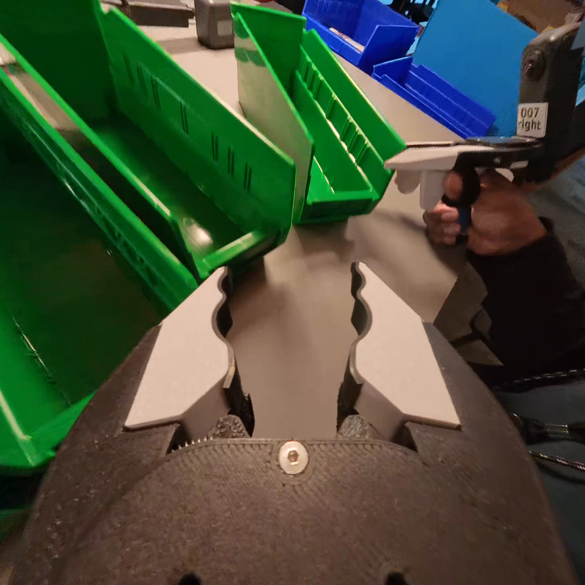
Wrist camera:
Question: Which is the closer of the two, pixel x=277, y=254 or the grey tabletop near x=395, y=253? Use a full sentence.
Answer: From the camera's viewpoint, the closer of pixel x=277, y=254 and the grey tabletop near x=395, y=253 is pixel x=277, y=254.

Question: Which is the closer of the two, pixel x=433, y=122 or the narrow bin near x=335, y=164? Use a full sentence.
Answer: From the camera's viewpoint, the closer of pixel x=433, y=122 and the narrow bin near x=335, y=164 is the narrow bin near x=335, y=164.

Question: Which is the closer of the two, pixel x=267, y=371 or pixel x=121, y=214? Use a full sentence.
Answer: From the camera's viewpoint, the closer of pixel x=267, y=371 and pixel x=121, y=214 is pixel x=121, y=214.

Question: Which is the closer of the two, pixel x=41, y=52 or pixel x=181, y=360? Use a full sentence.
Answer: From the camera's viewpoint, the closer of pixel x=41, y=52 and pixel x=181, y=360 is pixel x=181, y=360.

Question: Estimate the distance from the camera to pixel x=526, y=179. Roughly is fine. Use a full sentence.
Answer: As far as I can tell, pixel x=526, y=179 is 0.27 metres from the camera.

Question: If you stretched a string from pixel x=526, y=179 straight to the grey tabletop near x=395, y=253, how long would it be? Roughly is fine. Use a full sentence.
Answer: Measured point to point, pixel x=526, y=179 and the grey tabletop near x=395, y=253 are 0.16 metres apart.

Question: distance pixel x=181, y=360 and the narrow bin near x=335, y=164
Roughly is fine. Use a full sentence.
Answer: The narrow bin near x=335, y=164 lies at a distance from pixel x=181, y=360 of about 0.32 metres.

